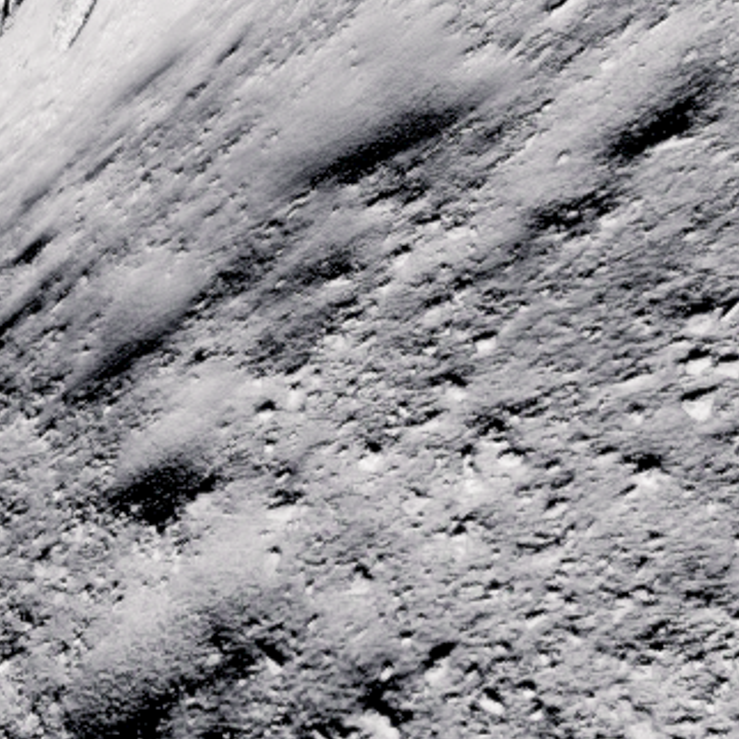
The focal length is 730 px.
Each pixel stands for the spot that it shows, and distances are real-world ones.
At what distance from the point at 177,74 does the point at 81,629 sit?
5.11m

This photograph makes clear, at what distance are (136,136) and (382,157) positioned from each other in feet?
11.0

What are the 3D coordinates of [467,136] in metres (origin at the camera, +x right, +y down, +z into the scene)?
(0.39, -0.95, 3.38)

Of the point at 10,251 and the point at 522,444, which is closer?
the point at 522,444

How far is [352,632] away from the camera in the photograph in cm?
209

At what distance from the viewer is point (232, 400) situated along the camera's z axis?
316 cm

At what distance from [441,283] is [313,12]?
3194 mm

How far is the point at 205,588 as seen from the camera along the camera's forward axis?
8.30ft

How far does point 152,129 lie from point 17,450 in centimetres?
313

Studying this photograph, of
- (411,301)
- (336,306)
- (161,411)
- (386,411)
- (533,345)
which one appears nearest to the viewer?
(533,345)

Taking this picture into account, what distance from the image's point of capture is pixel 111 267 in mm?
4863

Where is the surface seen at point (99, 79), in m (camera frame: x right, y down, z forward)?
(-2.90, -3.00, 8.18)

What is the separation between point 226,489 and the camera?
2812 mm

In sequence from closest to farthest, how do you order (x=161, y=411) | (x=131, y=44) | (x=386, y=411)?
(x=386, y=411)
(x=161, y=411)
(x=131, y=44)

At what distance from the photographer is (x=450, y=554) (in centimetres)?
209

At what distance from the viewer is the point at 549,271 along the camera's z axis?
2.61m

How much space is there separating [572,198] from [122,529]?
7.14 ft

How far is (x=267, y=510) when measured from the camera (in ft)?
8.58

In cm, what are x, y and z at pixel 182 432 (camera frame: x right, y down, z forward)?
(-84, 29, 322)

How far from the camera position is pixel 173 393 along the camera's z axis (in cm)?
347

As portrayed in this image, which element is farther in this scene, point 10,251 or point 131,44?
point 131,44

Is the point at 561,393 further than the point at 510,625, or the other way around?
the point at 561,393

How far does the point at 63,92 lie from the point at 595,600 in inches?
354
